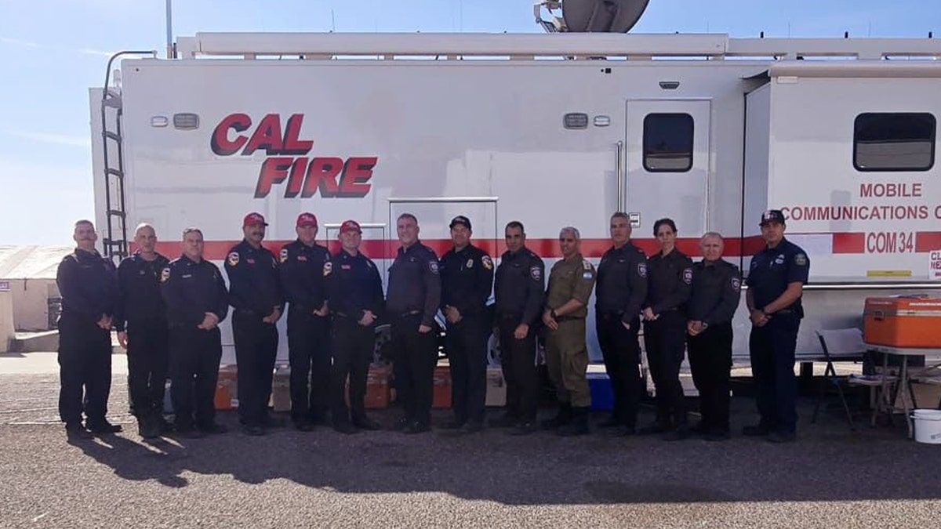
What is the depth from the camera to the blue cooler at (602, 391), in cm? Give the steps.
Opposite edges: (598, 371), (604, 411)
Actual size parallel to the image plane ≈ 37.8 cm
Size in pixels = sqrt((604 - 598)^2 + (411 - 371)^2) = 40 px
Focal length ≈ 750 px
Depth = focal length * actual size / size in pixels = 750 * 37.8 / 40 = 708.7 cm
